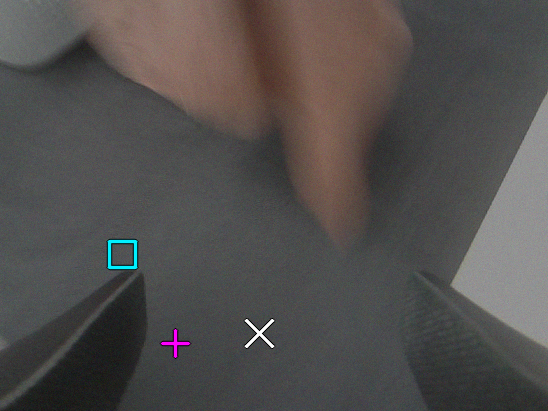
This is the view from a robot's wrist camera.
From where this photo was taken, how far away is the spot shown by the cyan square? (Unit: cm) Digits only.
41.5
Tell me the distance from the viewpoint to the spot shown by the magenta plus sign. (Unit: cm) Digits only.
38.3
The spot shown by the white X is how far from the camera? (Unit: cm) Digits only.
39.0
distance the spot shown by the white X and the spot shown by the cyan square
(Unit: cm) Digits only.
15.1
